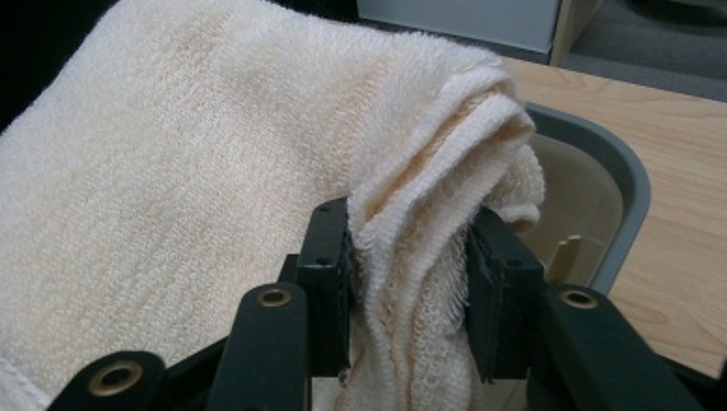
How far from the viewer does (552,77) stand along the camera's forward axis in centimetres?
32.5

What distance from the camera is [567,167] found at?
0.166m

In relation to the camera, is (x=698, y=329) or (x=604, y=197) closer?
(x=604, y=197)

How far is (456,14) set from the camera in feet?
4.147

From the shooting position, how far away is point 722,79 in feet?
3.791

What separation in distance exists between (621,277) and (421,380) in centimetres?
17.0

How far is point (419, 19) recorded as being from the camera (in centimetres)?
131.3

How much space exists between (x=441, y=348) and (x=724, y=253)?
208 millimetres

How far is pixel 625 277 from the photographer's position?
0.206 m

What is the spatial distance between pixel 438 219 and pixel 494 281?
18mm

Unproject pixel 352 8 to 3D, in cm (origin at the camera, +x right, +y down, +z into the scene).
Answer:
(-3.5, -62.0, 127.4)

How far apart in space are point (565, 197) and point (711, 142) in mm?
162

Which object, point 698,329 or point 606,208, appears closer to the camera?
point 606,208

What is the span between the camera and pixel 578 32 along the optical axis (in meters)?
1.369

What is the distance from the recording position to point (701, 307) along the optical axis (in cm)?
19.0

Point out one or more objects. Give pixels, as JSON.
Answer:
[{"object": "towel", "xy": [174, 170]}]

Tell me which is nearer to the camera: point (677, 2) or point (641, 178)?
point (641, 178)

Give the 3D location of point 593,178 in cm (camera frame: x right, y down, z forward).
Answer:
(9.0, -1.1, 15.8)
